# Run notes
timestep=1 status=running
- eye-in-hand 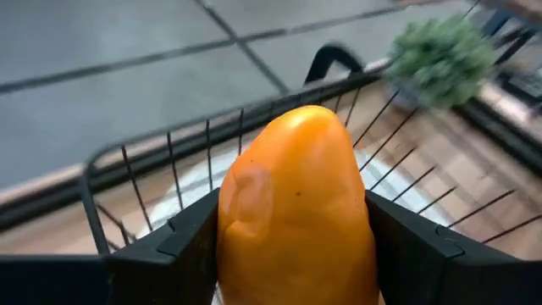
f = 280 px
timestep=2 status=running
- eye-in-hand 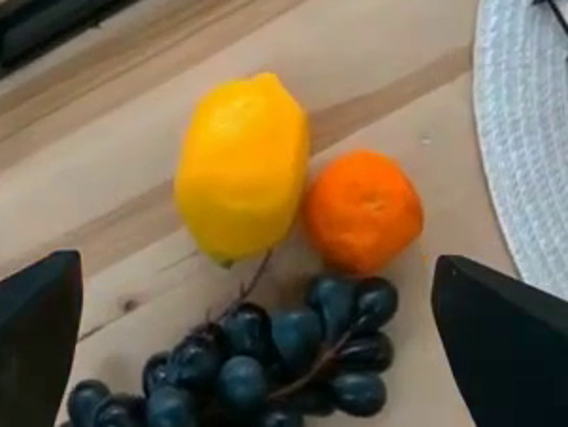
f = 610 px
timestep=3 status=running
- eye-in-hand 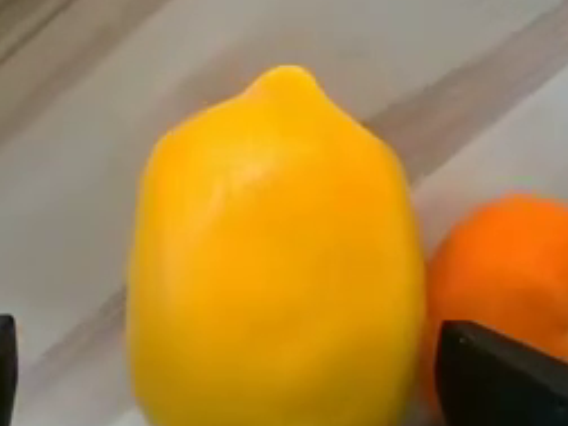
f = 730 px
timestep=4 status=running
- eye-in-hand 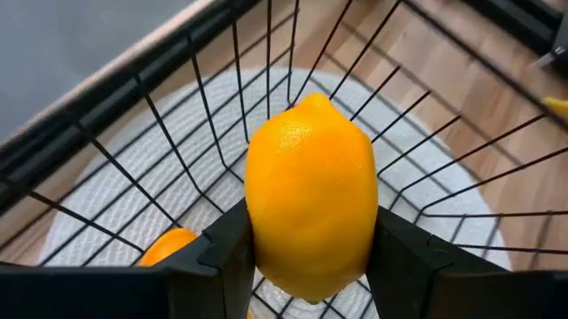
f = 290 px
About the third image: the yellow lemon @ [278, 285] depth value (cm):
10.5
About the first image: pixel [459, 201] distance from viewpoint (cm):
37.0
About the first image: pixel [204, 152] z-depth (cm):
33.2
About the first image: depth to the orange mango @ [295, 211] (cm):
7.6
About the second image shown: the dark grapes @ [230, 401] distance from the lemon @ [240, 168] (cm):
7.6
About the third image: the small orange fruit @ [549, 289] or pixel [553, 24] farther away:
pixel [553, 24]
